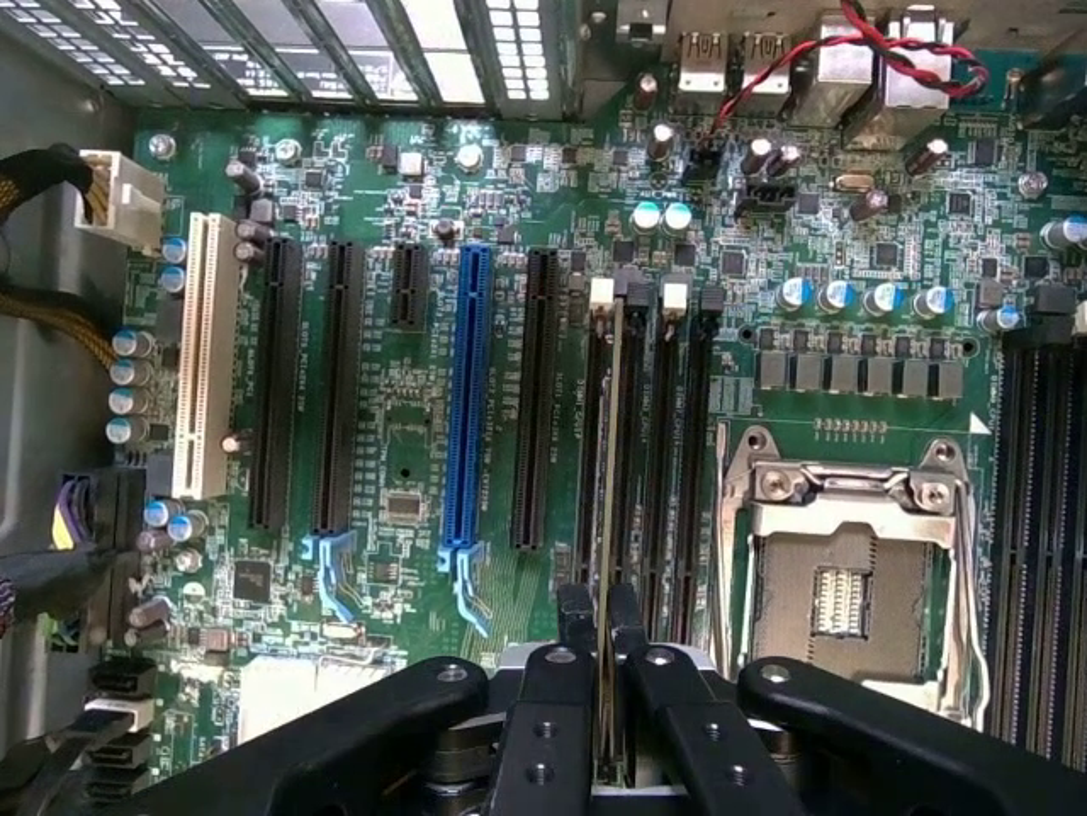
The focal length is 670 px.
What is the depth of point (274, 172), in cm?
21.1
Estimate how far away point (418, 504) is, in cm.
20.7
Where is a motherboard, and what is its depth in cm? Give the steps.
Position in the image: (512, 364)
Edges: (122, 444), (1000, 389)
Apparent size = √((1000 − 122)² + (444 − 389)²) = 880 px
Real size ≈ 27.2 cm
Distance from the camera = focal length × real size ÷ apparent size = 670 × 27.2 ÷ 880 = 20.7 cm
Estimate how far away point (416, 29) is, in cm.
16.6
